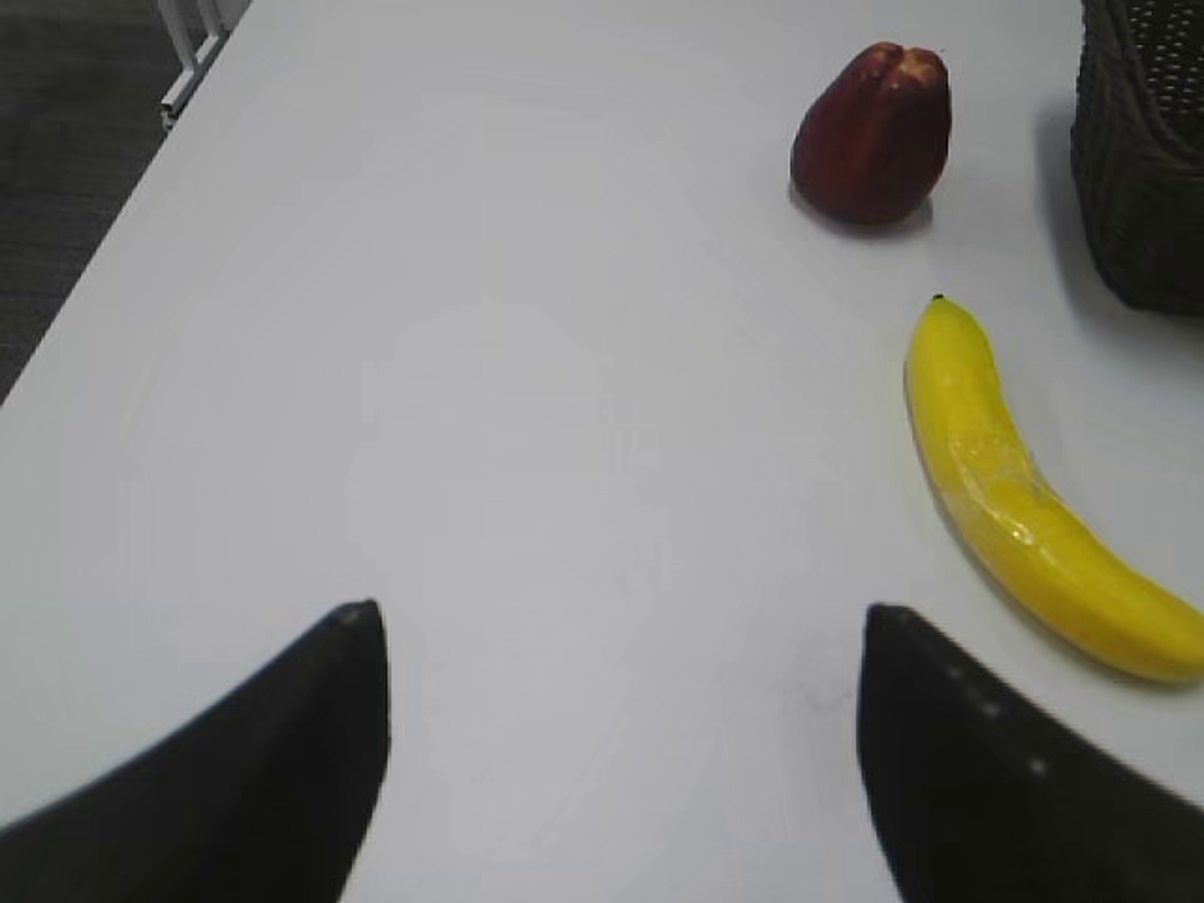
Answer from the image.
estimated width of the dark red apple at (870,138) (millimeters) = 71
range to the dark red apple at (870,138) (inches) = 18
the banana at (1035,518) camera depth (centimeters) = 37
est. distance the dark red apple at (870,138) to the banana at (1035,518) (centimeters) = 20
